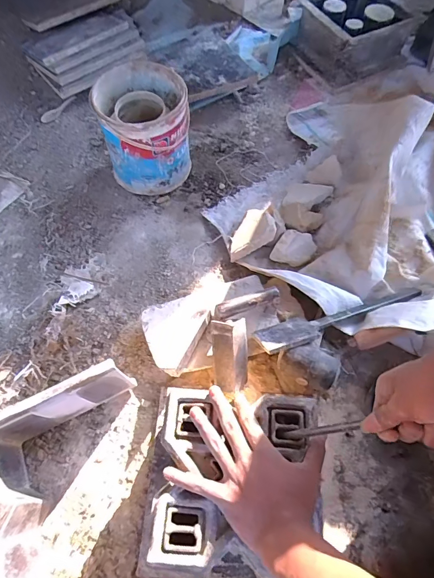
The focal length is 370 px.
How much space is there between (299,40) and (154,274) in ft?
2.519

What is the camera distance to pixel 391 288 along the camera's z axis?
2.276 ft

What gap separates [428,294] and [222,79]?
2.222ft

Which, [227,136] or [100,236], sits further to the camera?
[227,136]

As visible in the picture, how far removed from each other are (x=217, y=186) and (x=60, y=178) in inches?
14.27

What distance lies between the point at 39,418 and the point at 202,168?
1.978 ft

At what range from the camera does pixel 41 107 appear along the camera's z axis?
3.071ft

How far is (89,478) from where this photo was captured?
1.828 feet

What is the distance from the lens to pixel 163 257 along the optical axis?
0.740 metres

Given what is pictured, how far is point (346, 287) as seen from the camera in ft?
2.209

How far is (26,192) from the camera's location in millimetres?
824

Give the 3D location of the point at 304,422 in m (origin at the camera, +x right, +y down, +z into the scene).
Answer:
(0.112, 0.171, 0.470)

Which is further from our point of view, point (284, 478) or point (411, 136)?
point (411, 136)

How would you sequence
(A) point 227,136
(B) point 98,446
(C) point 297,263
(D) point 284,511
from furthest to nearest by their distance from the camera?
(A) point 227,136 > (C) point 297,263 > (B) point 98,446 > (D) point 284,511

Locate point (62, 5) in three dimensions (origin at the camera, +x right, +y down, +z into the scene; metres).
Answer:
(-0.473, -0.868, 1.122)

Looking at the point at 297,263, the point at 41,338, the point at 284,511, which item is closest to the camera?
the point at 284,511

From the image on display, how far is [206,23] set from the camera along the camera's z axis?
1063 millimetres

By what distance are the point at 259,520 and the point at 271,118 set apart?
0.867m

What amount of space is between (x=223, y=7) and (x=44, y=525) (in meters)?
1.331

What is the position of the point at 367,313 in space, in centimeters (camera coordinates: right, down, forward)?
(26.4, 4.3, 64.1)

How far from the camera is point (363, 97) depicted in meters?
0.969

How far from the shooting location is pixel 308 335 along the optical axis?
59.0 cm

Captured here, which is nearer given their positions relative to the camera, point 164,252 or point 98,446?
point 98,446
